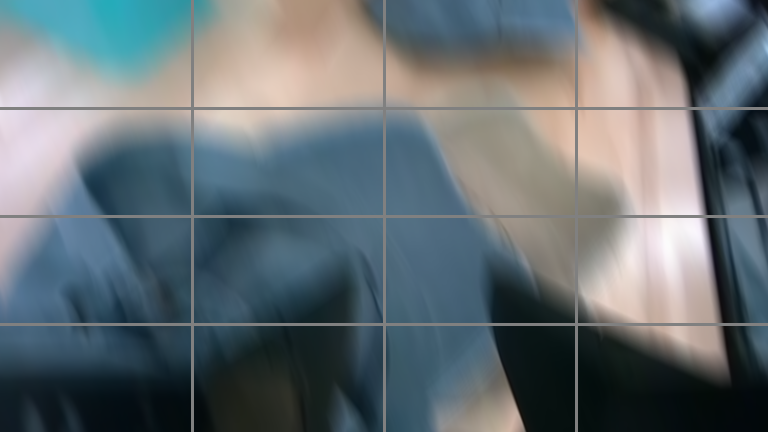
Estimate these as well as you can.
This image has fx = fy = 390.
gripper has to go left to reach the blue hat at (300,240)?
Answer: yes
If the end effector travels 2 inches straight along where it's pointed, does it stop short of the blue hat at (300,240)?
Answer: yes
